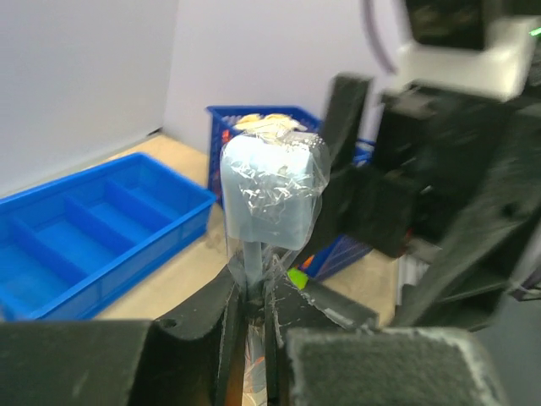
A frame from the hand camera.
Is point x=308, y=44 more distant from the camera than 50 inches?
No.

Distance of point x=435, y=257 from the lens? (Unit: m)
Around 0.131 meters.

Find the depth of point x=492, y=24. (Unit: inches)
Around 5.5 inches.

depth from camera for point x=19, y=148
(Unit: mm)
Around 583 millimeters.

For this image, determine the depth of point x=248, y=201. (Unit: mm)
Around 79 millimeters.

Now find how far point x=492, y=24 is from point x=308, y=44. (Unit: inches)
Around 26.3 inches.

